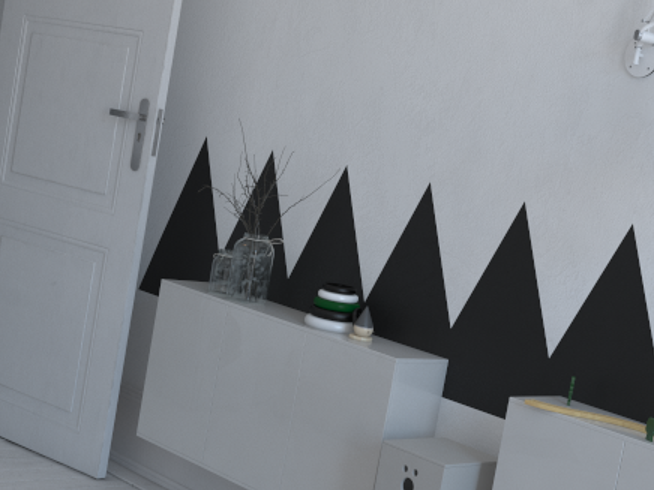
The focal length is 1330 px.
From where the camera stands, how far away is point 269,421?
3.42m

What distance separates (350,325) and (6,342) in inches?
54.8

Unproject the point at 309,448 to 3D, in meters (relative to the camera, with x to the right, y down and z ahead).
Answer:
(-0.04, 0.50, 3.30)

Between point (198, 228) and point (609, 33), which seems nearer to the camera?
point (609, 33)

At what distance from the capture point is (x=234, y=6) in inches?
156

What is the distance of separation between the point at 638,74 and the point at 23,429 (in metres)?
2.29

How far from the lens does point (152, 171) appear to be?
3.90 meters

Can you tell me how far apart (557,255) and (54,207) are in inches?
69.9

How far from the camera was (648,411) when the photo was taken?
276 cm

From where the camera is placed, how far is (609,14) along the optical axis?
2924mm

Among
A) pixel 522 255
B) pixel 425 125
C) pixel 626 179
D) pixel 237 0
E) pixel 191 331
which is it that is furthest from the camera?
pixel 237 0

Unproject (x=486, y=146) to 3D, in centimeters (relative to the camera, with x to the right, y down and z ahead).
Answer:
(38, -24, 317)

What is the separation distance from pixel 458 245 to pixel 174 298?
3.05 ft

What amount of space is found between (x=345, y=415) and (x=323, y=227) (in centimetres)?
60

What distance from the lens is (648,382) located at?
2.77 metres

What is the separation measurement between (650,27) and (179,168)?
1715mm

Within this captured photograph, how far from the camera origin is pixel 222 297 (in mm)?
3649

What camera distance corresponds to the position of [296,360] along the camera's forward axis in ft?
11.0

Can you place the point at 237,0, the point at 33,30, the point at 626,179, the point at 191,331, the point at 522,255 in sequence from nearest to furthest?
1. the point at 626,179
2. the point at 522,255
3. the point at 191,331
4. the point at 237,0
5. the point at 33,30

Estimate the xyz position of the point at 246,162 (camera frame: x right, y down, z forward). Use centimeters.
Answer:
(-22, -23, 382)

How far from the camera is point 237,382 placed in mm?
3531

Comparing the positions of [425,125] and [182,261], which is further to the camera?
[182,261]

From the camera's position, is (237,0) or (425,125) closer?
(425,125)
